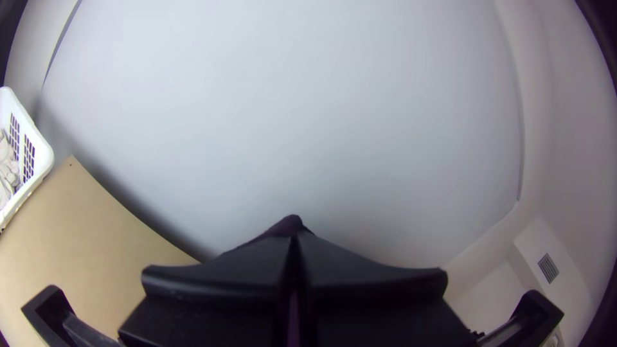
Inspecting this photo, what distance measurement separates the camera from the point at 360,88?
469mm

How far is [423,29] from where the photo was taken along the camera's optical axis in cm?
37.7

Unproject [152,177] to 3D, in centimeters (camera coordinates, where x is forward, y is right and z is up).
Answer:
(55.1, -40.7, 0.2)

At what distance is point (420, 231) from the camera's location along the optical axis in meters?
0.743

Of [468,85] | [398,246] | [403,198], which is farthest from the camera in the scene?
[398,246]

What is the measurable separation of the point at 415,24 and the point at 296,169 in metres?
0.489

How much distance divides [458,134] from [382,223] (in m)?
0.391

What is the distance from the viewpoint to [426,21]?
36.5 centimetres

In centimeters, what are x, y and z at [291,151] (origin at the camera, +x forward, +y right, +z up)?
(54.5, -0.4, 6.4)

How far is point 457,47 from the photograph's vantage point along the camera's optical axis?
39.2 centimetres

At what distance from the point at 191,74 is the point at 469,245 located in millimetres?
1405

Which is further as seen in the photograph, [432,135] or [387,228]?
[387,228]

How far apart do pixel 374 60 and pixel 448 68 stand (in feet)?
0.751

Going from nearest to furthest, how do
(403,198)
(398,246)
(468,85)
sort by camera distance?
(468,85), (403,198), (398,246)

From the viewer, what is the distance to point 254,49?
0.421m

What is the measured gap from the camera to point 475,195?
67.7 cm

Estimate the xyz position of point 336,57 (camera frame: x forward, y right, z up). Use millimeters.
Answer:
(433, 96, 266)

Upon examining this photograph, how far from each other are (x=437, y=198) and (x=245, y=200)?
643mm

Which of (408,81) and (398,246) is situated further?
(398,246)

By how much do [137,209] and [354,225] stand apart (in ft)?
2.372

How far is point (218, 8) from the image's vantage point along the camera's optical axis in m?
0.363

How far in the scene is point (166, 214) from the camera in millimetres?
618

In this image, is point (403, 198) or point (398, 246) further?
point (398, 246)
